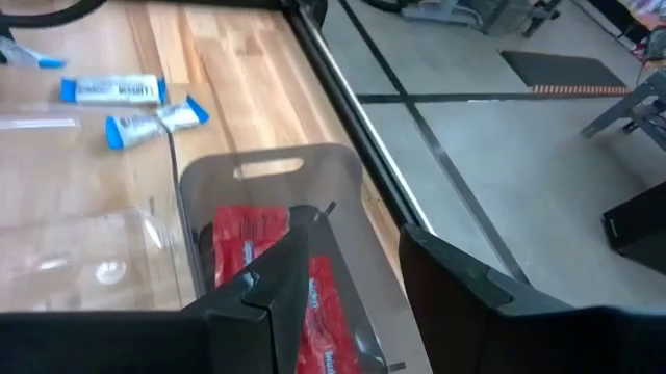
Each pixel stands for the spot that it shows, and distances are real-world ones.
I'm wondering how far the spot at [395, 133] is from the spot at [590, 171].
~53.9 in.
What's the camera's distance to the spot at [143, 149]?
~12.3 in.
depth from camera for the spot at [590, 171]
~83.2 in.
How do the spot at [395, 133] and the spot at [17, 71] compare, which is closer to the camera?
The spot at [17, 71].
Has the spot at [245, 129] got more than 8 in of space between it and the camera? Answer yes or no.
Yes.
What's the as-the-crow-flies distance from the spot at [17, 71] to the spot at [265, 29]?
~11.0 in.
